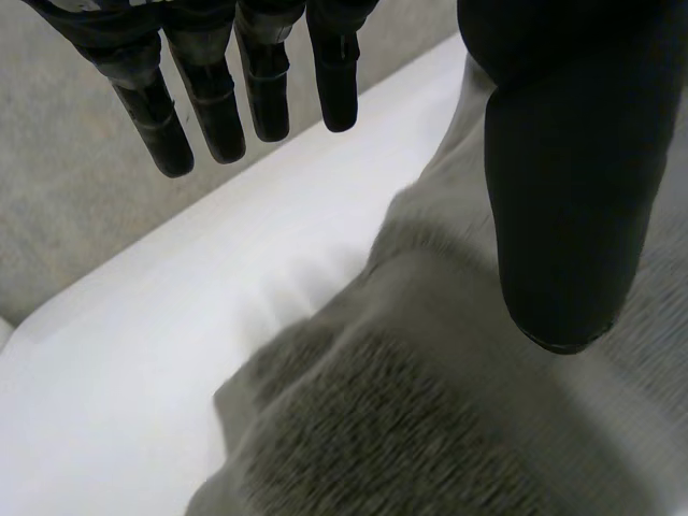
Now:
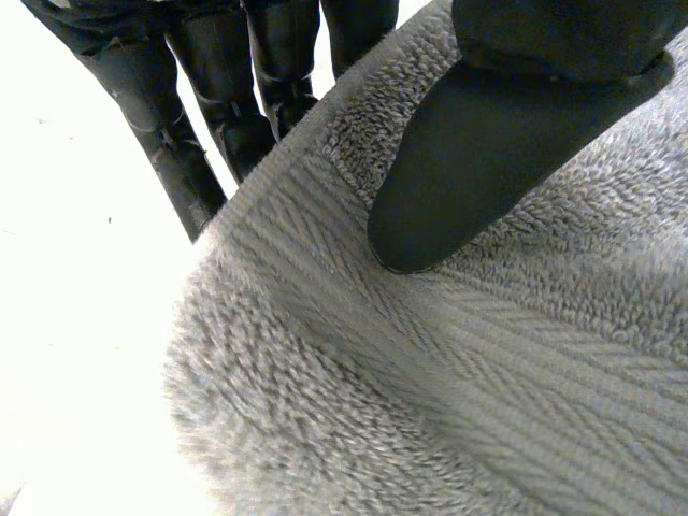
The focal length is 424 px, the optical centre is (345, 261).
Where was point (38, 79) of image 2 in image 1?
out of view
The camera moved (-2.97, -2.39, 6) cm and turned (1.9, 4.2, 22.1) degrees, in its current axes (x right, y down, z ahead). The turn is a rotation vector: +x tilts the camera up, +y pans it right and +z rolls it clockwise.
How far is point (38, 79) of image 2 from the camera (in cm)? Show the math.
Same point in image 1: out of view, so can't triangulate
Estimated depth ≈ 44.9 cm
